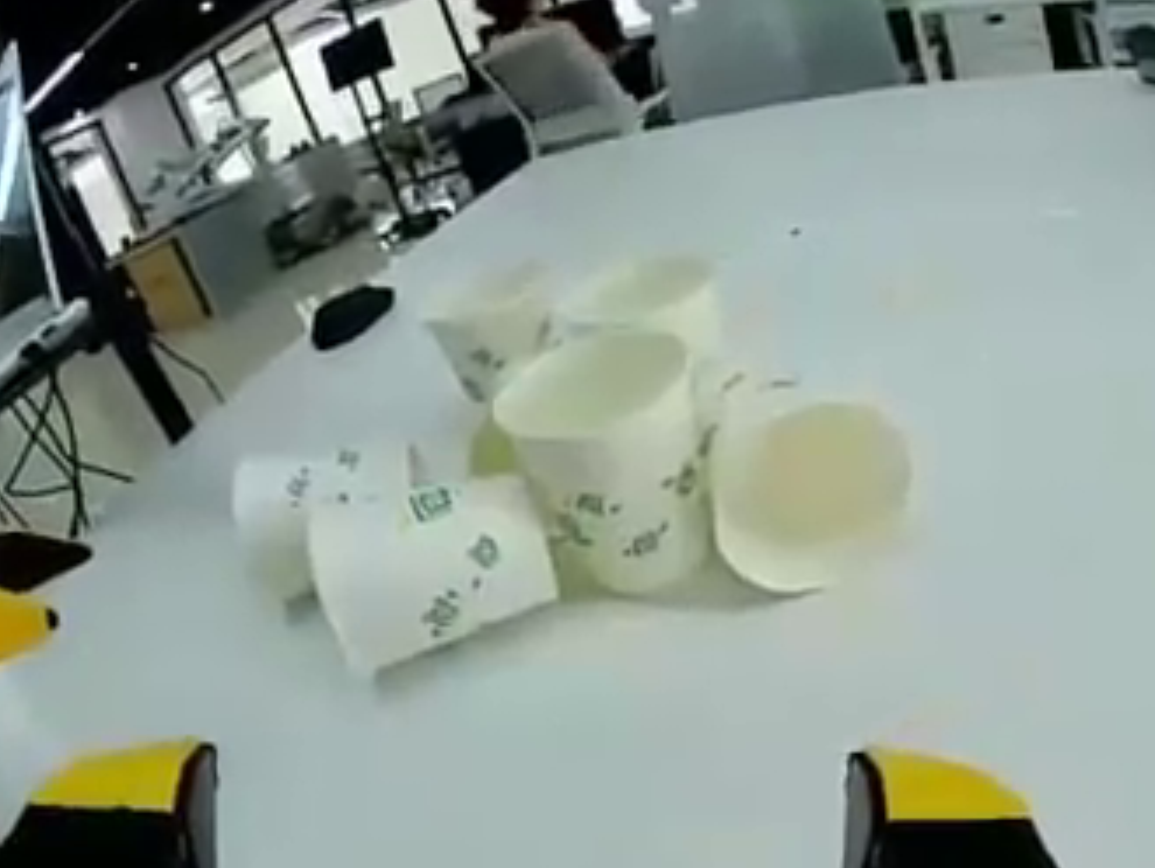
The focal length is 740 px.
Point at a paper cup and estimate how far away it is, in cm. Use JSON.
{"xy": [617, 456], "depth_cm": 24.1}
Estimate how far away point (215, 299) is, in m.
4.55
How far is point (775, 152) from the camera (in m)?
0.77
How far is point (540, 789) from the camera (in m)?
0.21
